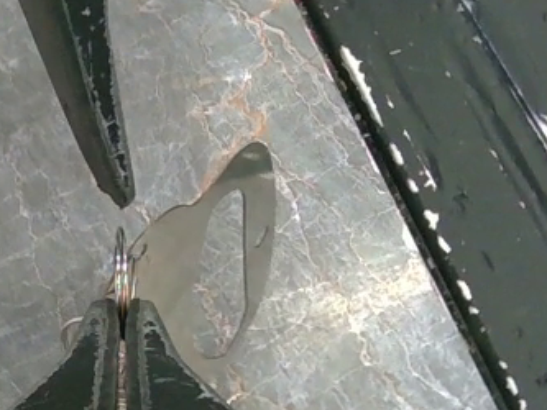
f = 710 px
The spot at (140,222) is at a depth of 0.326 m.
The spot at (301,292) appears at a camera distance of 0.312 m.
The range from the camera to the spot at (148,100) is 0.349 m.
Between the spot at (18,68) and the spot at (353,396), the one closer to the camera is the spot at (353,396).
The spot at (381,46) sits 0.356 m from the camera.
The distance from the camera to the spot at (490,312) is 0.308 m.
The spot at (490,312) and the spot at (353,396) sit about 0.065 m from each other.
